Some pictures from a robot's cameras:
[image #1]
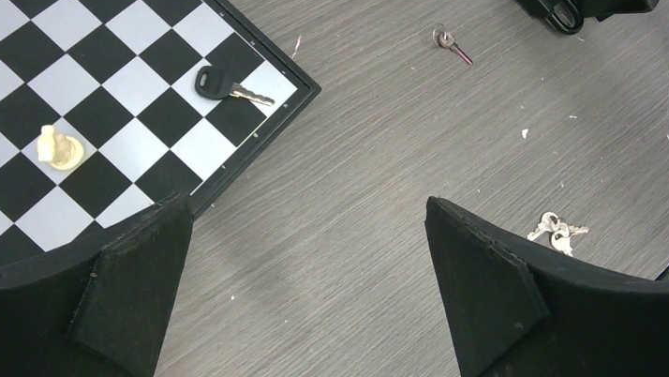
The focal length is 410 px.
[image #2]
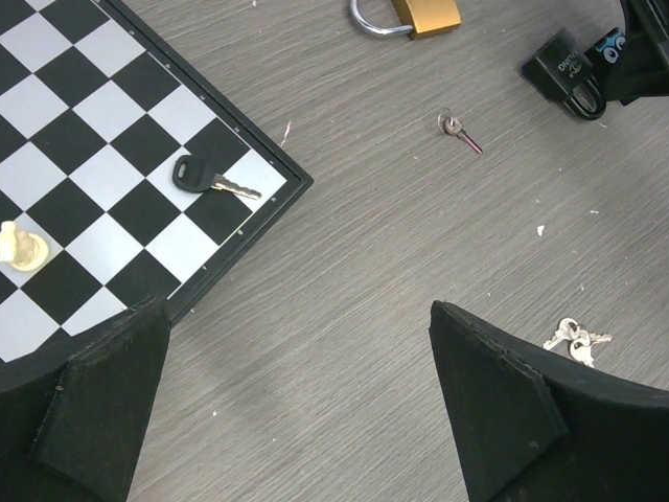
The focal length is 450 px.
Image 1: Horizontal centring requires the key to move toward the right.
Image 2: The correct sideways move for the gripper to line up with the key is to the left.
